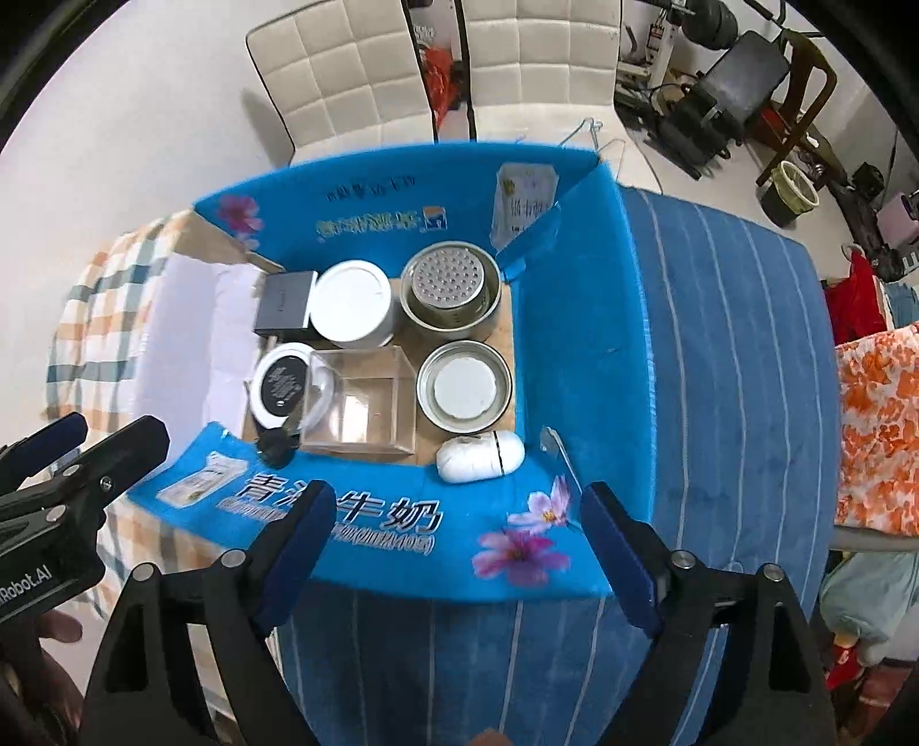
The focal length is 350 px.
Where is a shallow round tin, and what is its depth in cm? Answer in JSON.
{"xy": [464, 384], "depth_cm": 23.7}
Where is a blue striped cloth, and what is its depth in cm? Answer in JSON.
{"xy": [741, 340], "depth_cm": 24.7}
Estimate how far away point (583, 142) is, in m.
0.640
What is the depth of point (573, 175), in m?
0.188
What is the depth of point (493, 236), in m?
0.243
